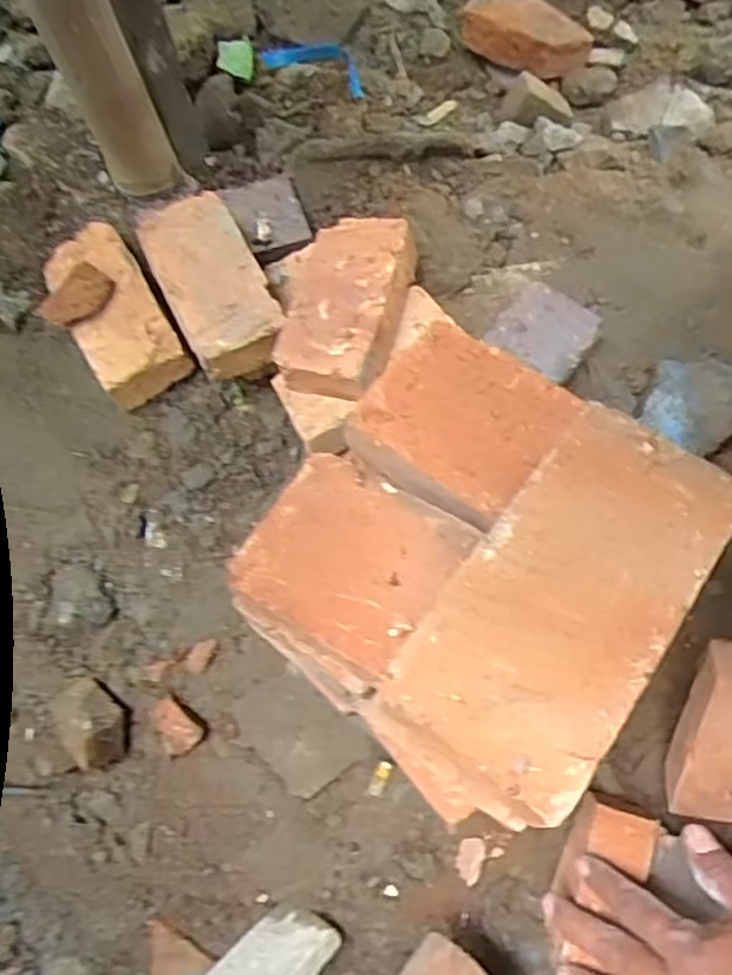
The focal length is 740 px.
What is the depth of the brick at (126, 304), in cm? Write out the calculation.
Edges: (59, 245), (159, 395)
Real size ~ 17.2 cm
Apparent size = sqrt((159 - 59)**2 + (395 - 245)**2) = 180 px
Depth = focal length * real size / apparent size = 740 * 17.2 / 180 = 70.7 cm
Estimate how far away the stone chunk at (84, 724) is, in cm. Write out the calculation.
Edges: (88, 677), (88, 771)
Real size ~ 7.6 cm
Apparent size = 771 - 677 = 94 px
Depth = focal length * real size / apparent size = 740 * 7.6 / 94 = 59.8 cm
